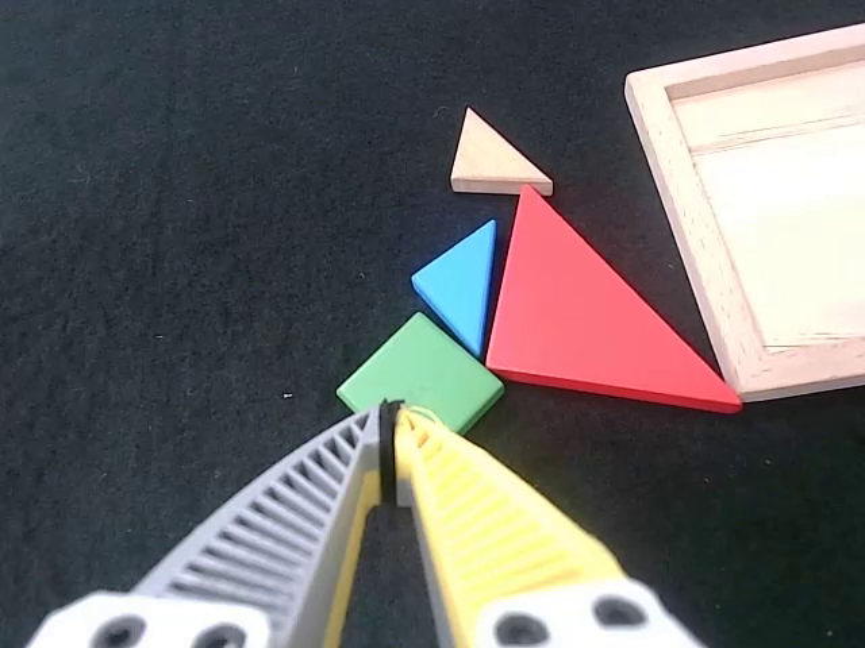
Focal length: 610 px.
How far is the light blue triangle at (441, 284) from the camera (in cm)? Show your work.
Real span: about 2.5 cm
Endpoints: (411, 282), (491, 289)
Span in pixels = sqrt((491 - 411)^2 + (289 - 282)^2) = 80 px
Distance from the camera = focal length * real span / span in pixels = 610 * 2.5 / 80 = 19.1 cm
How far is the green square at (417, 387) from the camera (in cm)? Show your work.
Real span: about 3.5 cm
Endpoints: (378, 348), (464, 434)
Span in pixels = sqrt((464 - 378)^2 + (434 - 348)^2) = 122 px
Distance from the camera = focal length * real span / span in pixels = 610 * 3.5 / 122 = 17.5 cm
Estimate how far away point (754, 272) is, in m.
0.168
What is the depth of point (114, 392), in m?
0.199
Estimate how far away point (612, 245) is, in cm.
18.4
